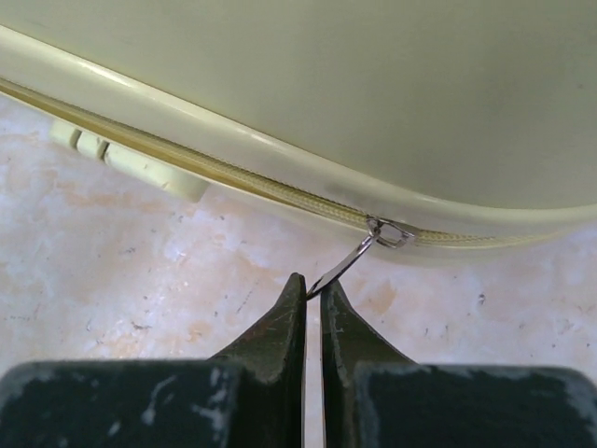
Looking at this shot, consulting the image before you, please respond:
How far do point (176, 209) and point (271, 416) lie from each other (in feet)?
0.783

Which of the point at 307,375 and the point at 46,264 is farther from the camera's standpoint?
the point at 46,264

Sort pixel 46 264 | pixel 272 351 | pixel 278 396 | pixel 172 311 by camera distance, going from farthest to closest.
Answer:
pixel 46 264, pixel 172 311, pixel 272 351, pixel 278 396

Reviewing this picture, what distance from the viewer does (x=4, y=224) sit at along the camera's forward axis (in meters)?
0.292

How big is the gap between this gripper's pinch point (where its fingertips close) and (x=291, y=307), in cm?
4.3

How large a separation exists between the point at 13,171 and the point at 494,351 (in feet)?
1.125

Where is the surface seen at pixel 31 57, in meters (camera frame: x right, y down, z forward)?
(-0.070, -0.044, 0.111)

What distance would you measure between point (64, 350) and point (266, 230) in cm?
14.7

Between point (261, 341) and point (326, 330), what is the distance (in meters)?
0.016

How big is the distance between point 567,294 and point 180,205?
9.54 inches

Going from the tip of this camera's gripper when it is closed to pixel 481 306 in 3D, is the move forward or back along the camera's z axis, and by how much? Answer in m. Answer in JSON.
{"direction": "forward", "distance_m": 0.075}

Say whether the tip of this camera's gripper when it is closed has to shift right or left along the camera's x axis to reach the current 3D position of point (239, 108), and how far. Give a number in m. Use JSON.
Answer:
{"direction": "left", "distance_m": 0.022}

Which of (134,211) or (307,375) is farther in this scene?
(134,211)

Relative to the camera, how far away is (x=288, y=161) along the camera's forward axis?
11.0cm

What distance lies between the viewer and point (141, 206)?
27.7 cm

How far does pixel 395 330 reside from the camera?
0.229 meters

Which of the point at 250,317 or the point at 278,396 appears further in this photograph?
the point at 250,317

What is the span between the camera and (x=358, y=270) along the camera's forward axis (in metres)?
0.241

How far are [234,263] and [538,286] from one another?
0.181 meters

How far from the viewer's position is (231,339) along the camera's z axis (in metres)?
0.244

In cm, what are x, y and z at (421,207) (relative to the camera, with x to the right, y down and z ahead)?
(3.4, -0.4, 10.9)

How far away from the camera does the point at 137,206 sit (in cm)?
27.8

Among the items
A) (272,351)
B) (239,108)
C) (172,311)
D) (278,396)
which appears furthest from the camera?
(172,311)

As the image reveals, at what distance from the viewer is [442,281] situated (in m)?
0.231

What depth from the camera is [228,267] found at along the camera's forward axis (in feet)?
0.839

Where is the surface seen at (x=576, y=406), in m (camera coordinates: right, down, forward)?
(0.022, 0.014, 0.030)

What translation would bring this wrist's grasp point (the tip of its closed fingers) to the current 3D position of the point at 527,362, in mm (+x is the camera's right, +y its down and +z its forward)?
(120, 55, 64)
